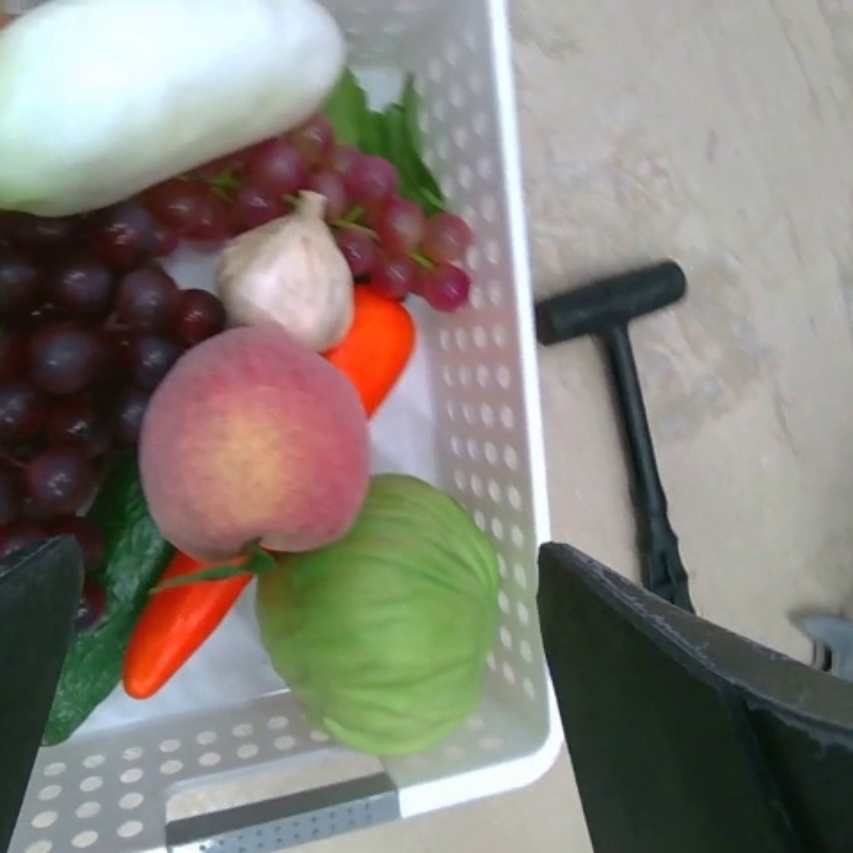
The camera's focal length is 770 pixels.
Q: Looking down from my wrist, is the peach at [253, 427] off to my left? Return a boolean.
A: true
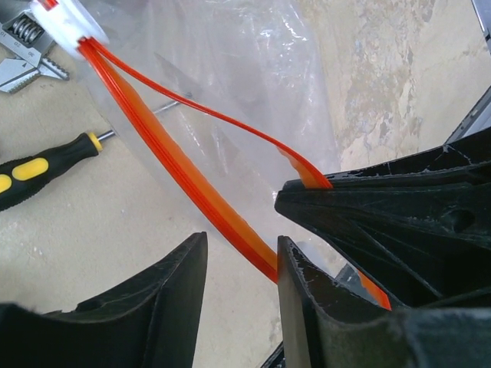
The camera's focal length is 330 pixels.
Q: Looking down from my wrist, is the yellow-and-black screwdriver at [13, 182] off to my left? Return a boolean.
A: true
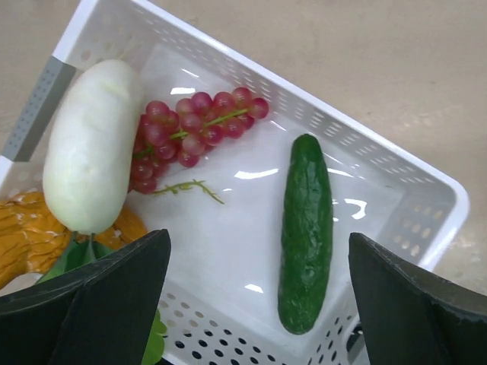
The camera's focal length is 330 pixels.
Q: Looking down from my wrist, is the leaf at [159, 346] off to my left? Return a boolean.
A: true
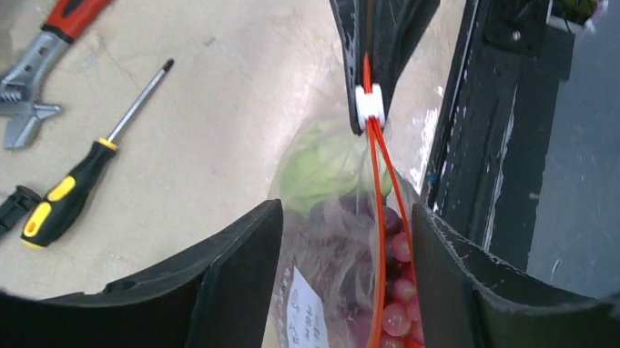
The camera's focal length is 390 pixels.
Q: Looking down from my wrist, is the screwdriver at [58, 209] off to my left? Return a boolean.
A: true
